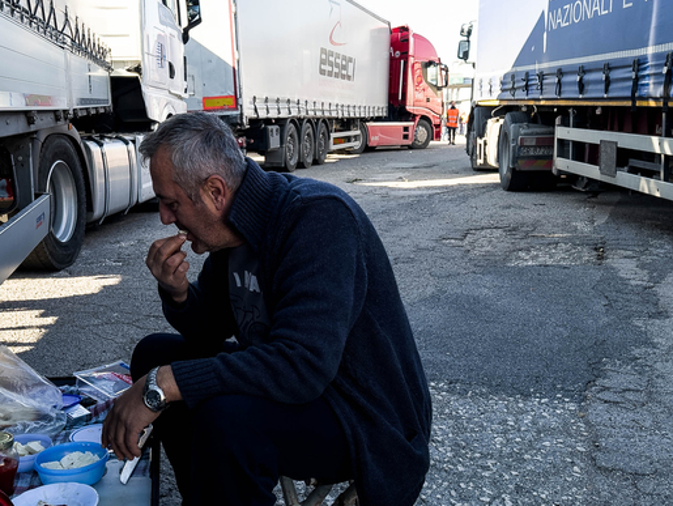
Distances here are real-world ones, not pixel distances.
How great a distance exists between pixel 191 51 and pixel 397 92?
1213cm

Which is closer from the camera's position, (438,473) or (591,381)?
(438,473)

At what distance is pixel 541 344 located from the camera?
4.51m

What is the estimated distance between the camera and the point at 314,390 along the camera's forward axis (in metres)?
1.89

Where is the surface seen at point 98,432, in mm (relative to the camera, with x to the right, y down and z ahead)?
(-898, 676, 2899)

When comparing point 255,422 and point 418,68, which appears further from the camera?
point 418,68

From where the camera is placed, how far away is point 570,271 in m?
6.30

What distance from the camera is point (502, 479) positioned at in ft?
9.75

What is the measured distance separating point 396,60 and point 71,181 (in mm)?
18830

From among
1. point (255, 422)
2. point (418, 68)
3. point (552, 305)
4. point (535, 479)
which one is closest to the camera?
point (255, 422)

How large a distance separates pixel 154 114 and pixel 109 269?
245 centimetres

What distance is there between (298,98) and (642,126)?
9.39 metres

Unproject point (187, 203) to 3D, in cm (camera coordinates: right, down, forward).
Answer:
(-39, -13, 206)

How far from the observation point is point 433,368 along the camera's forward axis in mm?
4160

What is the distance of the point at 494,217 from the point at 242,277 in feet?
23.8

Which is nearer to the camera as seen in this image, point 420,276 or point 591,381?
point 591,381

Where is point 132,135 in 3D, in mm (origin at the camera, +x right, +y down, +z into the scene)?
(-2269, -1310, 8671)

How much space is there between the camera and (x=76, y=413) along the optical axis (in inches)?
120

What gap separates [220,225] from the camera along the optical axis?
6.90 feet

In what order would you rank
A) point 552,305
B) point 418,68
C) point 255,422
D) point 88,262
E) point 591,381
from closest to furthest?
point 255,422 → point 591,381 → point 552,305 → point 88,262 → point 418,68

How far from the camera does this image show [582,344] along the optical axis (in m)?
4.51

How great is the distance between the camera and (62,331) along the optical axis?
15.5 feet

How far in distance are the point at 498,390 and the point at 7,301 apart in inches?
139
